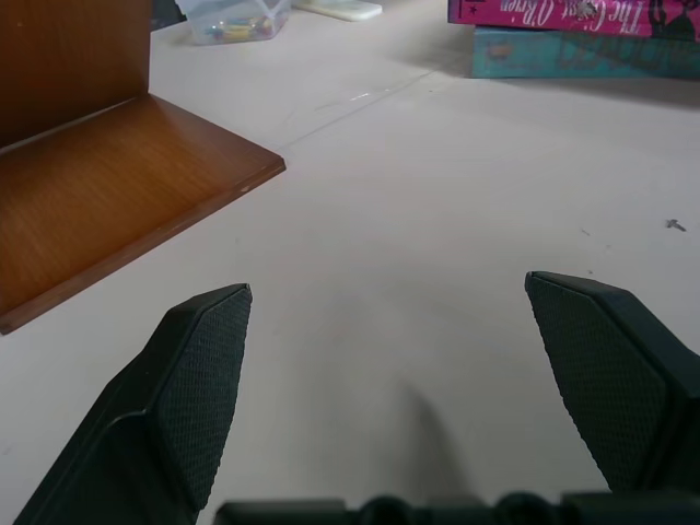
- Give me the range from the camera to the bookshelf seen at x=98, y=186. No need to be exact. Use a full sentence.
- The camera sees the bookshelf seen at x=98, y=186 at a depth of 28 centimeters.
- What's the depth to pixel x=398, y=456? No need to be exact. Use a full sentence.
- The range from the camera to pixel x=398, y=456 is 14 centimeters.
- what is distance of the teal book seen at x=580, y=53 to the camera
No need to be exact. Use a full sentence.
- Seen from the camera, the teal book seen at x=580, y=53 lies at a depth of 32 centimeters.
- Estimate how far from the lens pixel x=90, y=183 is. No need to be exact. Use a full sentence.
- The range from the camera to pixel x=90, y=183 is 28 centimeters.
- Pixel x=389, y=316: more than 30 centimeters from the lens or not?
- No
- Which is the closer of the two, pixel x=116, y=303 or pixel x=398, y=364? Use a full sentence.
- Between pixel x=116, y=303 and pixel x=398, y=364, the one more in the foreground is pixel x=398, y=364.
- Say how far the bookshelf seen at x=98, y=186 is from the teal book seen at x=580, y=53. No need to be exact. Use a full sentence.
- The teal book seen at x=580, y=53 lies at a distance from the bookshelf seen at x=98, y=186 of about 36 centimeters.
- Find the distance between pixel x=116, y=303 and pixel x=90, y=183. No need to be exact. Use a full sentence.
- Pixel x=116, y=303 and pixel x=90, y=183 sit about 12 centimeters from each other.
